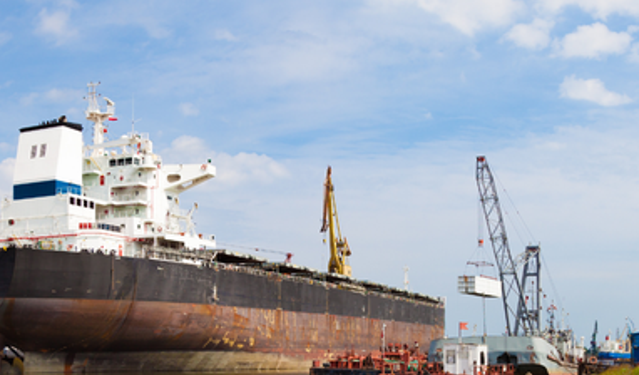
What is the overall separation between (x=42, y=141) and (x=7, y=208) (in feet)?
14.7

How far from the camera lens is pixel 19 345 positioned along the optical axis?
37.0 m

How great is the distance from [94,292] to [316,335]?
22.2 metres

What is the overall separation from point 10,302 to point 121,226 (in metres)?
11.2

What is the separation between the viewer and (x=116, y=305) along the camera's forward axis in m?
37.3

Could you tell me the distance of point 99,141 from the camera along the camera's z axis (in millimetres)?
49141

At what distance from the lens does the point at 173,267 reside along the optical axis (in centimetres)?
4039

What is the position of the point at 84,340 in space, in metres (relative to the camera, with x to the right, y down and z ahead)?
(-11.91, 7.76, 37.37)

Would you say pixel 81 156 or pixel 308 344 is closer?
pixel 81 156

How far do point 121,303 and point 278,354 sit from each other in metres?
14.9

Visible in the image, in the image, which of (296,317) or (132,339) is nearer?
(132,339)

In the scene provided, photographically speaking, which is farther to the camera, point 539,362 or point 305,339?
point 305,339

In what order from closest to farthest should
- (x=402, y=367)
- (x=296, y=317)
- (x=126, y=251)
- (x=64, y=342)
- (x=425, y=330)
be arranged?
(x=402, y=367) → (x=64, y=342) → (x=126, y=251) → (x=296, y=317) → (x=425, y=330)

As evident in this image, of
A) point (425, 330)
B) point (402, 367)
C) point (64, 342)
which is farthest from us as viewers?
point (425, 330)

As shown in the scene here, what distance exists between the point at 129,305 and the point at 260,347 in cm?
1204

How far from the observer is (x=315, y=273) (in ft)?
199

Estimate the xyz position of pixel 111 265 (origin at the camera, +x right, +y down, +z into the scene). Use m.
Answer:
(-10.45, 3.91, 37.17)

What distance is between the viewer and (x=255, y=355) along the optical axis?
154 ft

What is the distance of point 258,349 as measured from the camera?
47.4 metres

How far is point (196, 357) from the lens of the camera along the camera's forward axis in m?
43.3

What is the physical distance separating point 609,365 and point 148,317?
30867 millimetres

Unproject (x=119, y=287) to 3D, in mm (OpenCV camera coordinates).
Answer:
(-10090, 5031, 37388)

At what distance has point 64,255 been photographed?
35.5 m
